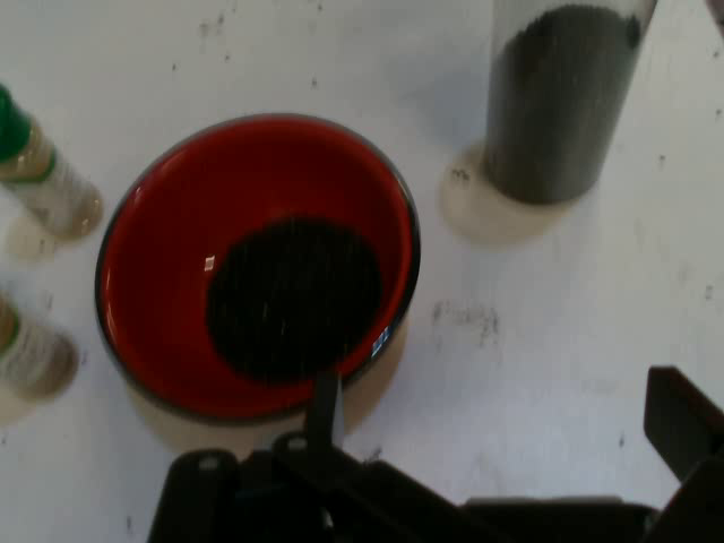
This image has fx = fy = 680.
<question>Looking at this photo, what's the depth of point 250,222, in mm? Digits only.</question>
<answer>382</answer>
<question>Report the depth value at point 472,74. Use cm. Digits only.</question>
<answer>42</answer>
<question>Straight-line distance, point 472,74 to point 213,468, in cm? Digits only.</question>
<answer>35</answer>
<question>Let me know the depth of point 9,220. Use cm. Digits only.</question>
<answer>42</answer>
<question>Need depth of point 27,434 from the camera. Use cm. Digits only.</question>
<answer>36</answer>
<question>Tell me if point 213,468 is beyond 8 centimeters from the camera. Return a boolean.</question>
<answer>true</answer>
